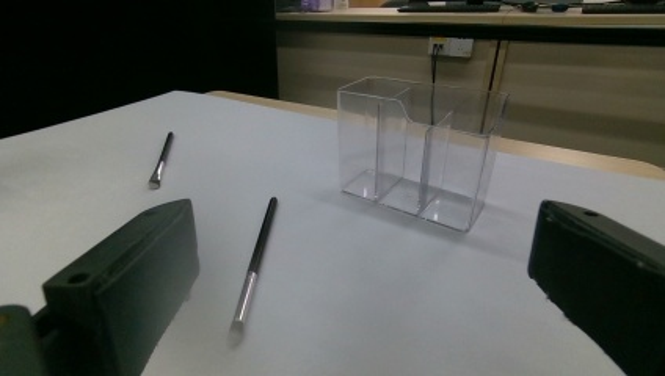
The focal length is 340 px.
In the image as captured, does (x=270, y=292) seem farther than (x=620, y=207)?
No

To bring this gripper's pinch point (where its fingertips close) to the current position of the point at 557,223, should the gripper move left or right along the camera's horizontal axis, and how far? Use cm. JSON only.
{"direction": "right", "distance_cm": 4.3}

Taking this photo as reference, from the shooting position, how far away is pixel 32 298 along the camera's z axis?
0.753 ft

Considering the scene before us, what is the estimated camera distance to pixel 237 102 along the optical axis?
2.012ft

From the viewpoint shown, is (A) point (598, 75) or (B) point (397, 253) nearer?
(B) point (397, 253)

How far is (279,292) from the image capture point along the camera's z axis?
22.8 centimetres

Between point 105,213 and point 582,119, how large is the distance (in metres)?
1.513

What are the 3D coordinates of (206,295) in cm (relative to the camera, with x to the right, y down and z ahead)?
(-8.4, 7.3, 22.8)

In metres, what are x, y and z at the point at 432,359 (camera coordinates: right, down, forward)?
(0.054, 0.093, 0.183)

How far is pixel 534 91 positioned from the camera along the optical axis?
131.3 centimetres

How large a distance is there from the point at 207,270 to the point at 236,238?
3.8cm

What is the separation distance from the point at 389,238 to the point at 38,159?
452mm

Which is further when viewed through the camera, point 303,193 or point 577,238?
point 303,193

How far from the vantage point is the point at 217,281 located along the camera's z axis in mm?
239

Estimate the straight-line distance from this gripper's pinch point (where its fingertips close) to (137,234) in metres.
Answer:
0.065

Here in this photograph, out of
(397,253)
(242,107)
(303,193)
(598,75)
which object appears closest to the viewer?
(397,253)

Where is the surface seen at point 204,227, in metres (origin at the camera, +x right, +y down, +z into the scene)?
(-0.109, 0.035, 0.293)

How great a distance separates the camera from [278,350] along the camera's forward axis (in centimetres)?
19.1

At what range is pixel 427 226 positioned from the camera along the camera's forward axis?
285 millimetres

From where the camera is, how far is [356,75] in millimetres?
1632

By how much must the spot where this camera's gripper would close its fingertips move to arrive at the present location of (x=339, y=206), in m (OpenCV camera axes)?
(-0.002, 0.011, 0.205)

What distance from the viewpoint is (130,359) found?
6.2 cm

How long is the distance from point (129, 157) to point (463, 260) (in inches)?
15.75

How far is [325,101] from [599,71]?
114.3cm

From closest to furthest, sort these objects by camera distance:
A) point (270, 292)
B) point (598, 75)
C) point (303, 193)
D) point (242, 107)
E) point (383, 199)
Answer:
point (270, 292) → point (383, 199) → point (303, 193) → point (242, 107) → point (598, 75)

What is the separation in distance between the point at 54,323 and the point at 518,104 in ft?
5.155

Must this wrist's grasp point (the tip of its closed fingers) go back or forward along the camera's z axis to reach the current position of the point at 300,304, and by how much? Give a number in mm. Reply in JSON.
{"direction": "forward", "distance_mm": 107}
